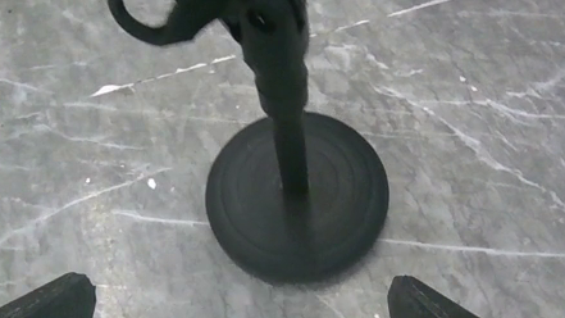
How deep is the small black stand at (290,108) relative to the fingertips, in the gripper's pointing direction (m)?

0.104

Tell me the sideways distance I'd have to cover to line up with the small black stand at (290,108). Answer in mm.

right: 19

